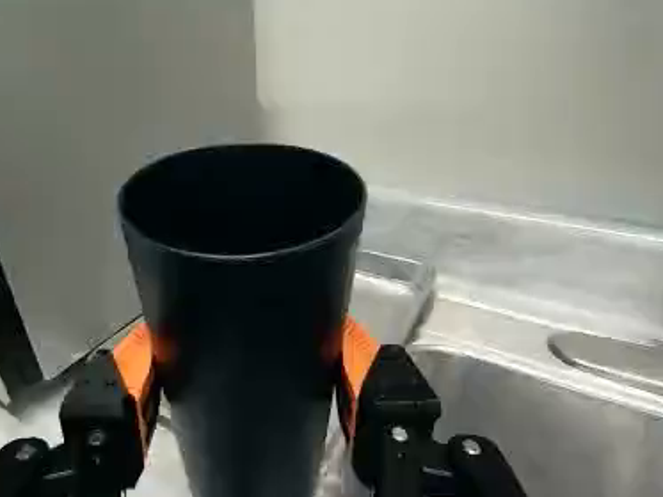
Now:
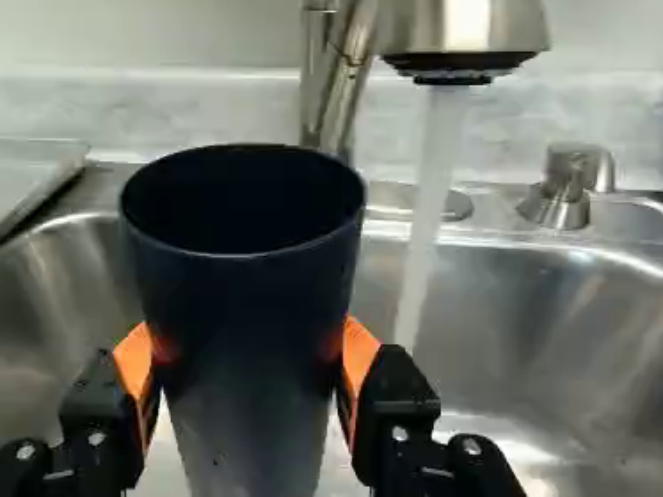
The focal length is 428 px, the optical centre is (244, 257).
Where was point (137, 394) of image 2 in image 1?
on the gripper
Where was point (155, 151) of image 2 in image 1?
[494, 285]
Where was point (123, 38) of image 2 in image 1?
[491, 178]
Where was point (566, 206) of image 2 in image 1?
out of view
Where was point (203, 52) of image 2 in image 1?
[582, 203]
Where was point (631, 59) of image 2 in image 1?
out of view
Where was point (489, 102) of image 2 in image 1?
out of view
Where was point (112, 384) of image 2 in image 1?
on the gripper
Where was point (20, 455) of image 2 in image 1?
on the gripper
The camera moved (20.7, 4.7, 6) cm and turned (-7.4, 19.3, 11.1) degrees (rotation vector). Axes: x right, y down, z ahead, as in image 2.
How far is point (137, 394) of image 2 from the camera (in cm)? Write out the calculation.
Same point in image 1: it moves with the camera, so can't triangulate
Depth by eye ≈ 14.1 cm
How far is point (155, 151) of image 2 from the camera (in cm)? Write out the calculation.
Same point in image 1: (494, 285)
Lens distortion: small
Without the rotation = (494, 285) rotated by (7.4, -19.3, -11.1) degrees = (324, 199)
Shift in x = 324 - 155 = 169 px
Pixels from centre = 324 - 244 = 80 px
Depth = (focal length × move right - pixels from centre × move ahead) / shift = (428 × 20.7 - 80 × 6) / 169 = (8859.6 - 480) / 169 = 8379.6 / 169 = 49.6 cm
